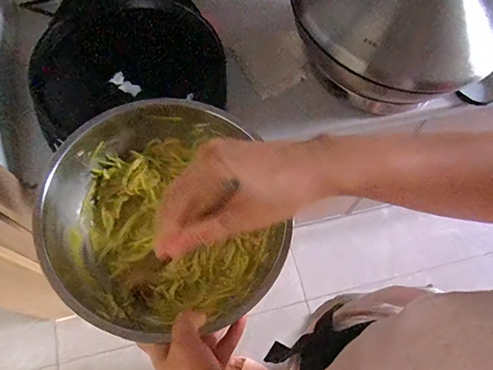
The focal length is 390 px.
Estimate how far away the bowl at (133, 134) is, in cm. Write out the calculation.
Opposite edges: (32, 220), (292, 220)
Real size ≈ 26.6 cm
Size in pixels = 292 − 32 = 260 px
Depth = focal length × real size / size in pixels = 390 × 26.6 / 260 = 39.9 cm
